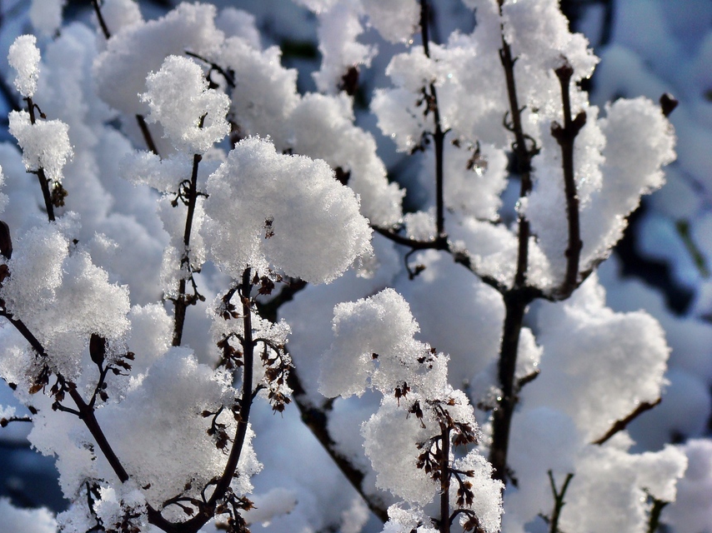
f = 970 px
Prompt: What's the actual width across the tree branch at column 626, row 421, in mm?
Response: The tree branch at column 626, row 421: about 4mm.

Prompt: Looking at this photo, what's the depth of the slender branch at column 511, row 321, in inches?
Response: I'd say 18.3in.

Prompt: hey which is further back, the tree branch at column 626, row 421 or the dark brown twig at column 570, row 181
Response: The tree branch, it's more distant.

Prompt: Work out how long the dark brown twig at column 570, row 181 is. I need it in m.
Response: It's 0.097m long.

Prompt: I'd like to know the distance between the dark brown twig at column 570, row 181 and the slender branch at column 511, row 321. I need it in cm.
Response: Approximately 7.8cm.

